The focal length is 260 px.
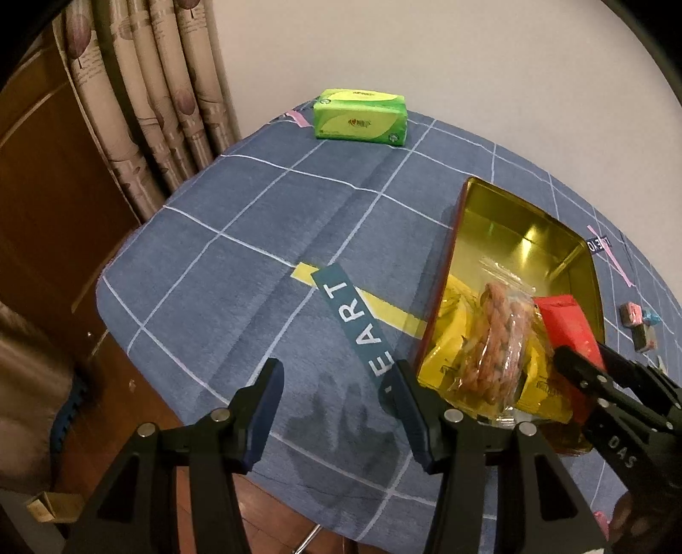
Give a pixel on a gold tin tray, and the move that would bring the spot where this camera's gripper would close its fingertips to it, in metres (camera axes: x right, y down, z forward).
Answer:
(512, 222), offset (0.205, -0.118, 0.117)

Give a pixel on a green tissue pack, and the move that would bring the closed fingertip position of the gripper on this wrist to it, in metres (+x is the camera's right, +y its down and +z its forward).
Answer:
(360, 115), offset (0.035, -0.284, 0.174)

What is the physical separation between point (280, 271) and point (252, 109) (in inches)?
26.57

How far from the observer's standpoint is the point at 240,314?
20.7 cm

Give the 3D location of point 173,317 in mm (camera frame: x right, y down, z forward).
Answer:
(-149, 22, 206)

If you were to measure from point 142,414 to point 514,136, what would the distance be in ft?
3.969

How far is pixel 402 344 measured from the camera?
0.196 metres

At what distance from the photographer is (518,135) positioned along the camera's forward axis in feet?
1.101

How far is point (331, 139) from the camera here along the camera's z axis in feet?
1.137

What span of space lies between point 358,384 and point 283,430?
0.208ft

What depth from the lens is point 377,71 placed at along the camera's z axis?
38.3cm

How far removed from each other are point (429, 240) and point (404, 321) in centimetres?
9.5

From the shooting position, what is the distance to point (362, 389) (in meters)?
0.179

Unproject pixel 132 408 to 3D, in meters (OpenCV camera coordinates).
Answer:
(-0.670, 0.379, 0.607)

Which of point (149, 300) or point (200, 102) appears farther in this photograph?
point (200, 102)

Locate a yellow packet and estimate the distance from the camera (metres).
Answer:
[448, 341], 0.152 metres

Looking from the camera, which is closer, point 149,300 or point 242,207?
point 149,300

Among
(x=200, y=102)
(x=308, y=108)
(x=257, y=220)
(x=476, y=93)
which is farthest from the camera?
(x=200, y=102)

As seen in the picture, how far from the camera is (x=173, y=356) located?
18.8 centimetres

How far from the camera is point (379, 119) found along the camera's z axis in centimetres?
30.5

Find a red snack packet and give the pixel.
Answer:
[567,324]
